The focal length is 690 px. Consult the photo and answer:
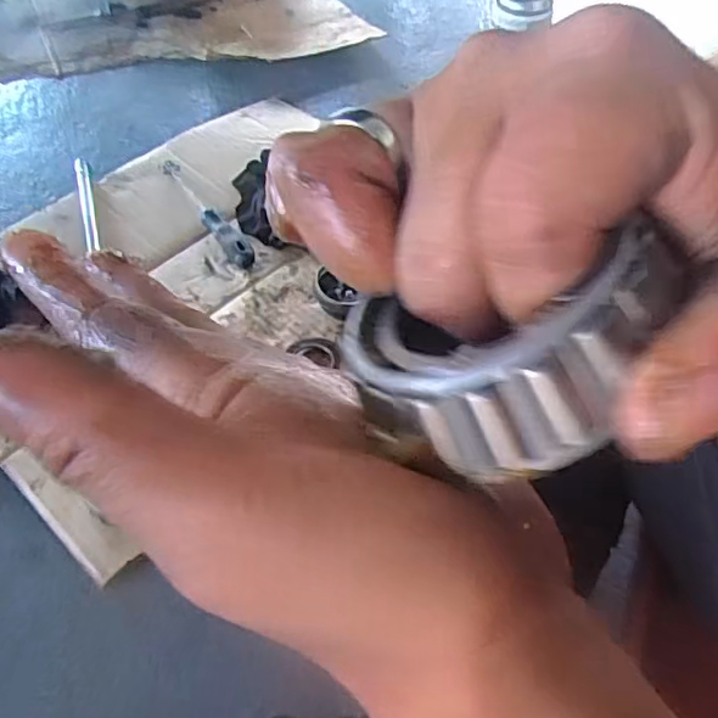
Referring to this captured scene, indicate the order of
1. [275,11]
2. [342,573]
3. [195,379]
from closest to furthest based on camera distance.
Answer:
[342,573], [195,379], [275,11]

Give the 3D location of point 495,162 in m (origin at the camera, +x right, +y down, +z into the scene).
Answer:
(0.025, -0.035, 0.124)

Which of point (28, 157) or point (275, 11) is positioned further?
point (275, 11)

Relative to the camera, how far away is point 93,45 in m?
1.083

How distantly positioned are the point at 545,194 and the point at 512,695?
0.091 meters

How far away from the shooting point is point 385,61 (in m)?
1.023

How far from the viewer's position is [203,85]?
99.9 cm

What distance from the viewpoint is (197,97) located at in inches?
39.09

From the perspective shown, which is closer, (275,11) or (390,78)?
(390,78)

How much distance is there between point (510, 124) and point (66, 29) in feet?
3.924

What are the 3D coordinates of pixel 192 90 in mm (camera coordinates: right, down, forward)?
(-241, -390, 1001)

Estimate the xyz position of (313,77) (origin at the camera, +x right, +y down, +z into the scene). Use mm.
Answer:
(-65, -403, 985)

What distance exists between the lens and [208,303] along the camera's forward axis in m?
0.730

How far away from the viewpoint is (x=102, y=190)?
0.843 metres

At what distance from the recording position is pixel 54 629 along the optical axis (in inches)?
21.12

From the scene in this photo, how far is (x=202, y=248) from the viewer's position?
2.556ft

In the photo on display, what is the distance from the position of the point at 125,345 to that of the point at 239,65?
0.934 metres

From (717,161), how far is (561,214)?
41 mm

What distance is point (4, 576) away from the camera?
0.555 meters

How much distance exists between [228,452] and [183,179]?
0.785 m

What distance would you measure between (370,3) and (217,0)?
0.884ft

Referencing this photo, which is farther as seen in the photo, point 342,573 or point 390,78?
point 390,78

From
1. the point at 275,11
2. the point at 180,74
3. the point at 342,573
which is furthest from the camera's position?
the point at 275,11
